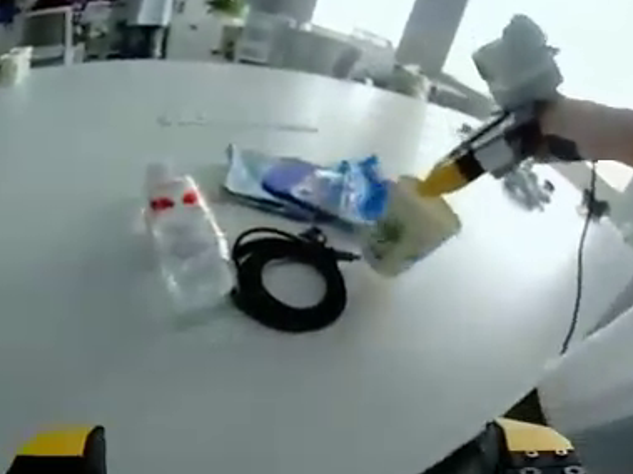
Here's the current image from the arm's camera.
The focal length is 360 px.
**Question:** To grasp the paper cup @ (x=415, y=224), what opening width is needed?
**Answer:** 5.4 cm

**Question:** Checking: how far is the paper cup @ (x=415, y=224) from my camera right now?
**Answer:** 27.9 cm

